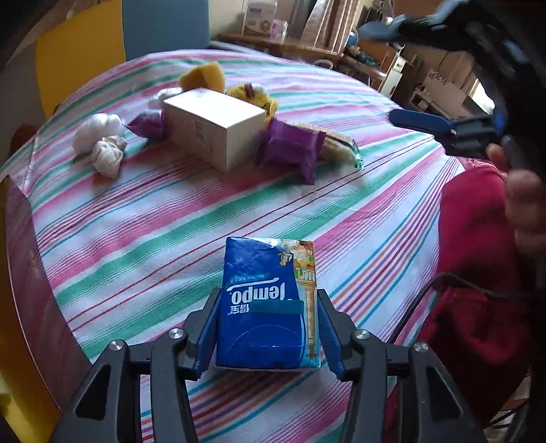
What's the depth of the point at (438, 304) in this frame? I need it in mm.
Approx. 125 mm.
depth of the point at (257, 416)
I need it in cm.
Approx. 9 cm.
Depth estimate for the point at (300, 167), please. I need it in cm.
Approx. 19 cm.
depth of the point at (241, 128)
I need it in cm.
Approx. 15 cm.
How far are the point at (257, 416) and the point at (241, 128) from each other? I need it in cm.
Approx. 20 cm.
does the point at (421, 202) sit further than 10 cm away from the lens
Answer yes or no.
Yes.
